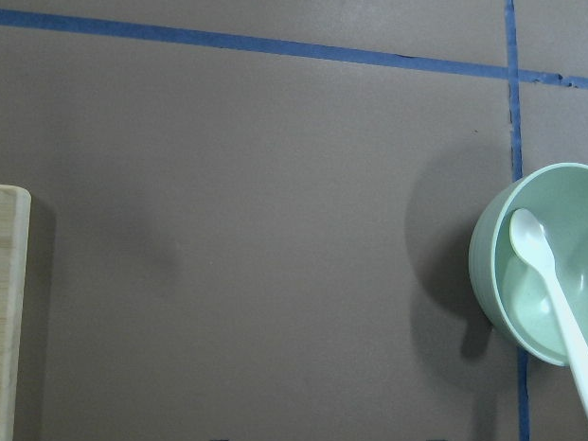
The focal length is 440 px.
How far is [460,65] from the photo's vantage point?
340mm

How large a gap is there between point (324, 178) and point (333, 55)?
0.089m

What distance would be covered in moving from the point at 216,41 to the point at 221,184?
95 millimetres

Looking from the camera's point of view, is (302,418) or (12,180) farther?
(302,418)

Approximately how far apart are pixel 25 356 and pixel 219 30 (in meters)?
0.233

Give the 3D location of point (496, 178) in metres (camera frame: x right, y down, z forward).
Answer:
(0.158, -0.033, 0.343)

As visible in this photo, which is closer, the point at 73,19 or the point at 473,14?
the point at 73,19

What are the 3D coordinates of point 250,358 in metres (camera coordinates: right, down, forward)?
(-0.028, 0.089, 0.285)

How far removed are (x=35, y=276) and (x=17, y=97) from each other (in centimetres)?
10.6

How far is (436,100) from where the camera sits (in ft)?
1.092

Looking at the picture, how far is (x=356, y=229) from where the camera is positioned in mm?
310

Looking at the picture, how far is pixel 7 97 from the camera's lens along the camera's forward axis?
10.16 inches

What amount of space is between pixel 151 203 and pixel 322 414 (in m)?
0.179

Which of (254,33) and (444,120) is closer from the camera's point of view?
(254,33)

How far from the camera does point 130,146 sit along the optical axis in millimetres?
274

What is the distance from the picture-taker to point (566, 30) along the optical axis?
1.214 feet

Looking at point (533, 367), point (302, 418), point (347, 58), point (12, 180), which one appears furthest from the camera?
point (533, 367)

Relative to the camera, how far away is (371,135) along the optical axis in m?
0.317

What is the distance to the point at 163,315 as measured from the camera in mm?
273

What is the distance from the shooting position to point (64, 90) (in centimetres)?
26.7

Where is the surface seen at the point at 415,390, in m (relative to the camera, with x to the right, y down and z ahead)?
(0.087, 0.121, 0.313)

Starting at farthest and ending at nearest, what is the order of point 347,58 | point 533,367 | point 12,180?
point 533,367
point 347,58
point 12,180

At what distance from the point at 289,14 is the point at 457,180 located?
17.2cm
